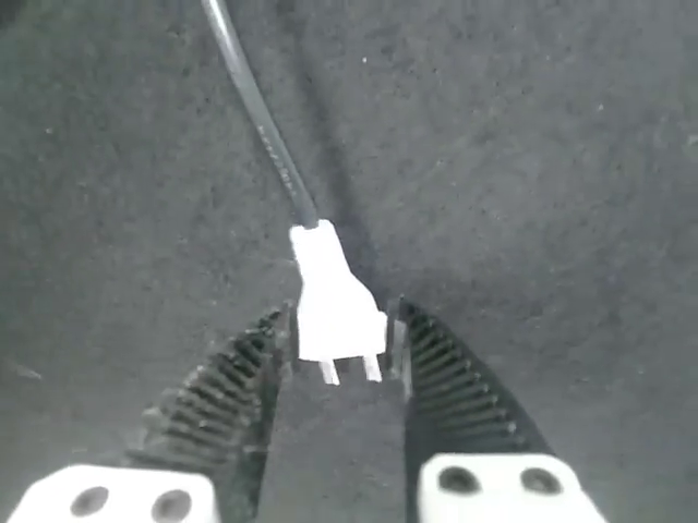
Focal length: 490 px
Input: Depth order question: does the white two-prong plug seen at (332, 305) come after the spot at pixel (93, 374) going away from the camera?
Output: No
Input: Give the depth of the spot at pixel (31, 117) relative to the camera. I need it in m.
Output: Approximately 0.122 m
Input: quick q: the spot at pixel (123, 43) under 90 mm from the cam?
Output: No
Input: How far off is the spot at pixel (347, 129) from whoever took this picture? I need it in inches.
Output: Approximately 4.8 in
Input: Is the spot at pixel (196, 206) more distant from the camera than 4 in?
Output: Yes
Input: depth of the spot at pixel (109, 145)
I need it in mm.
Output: Approximately 125 mm
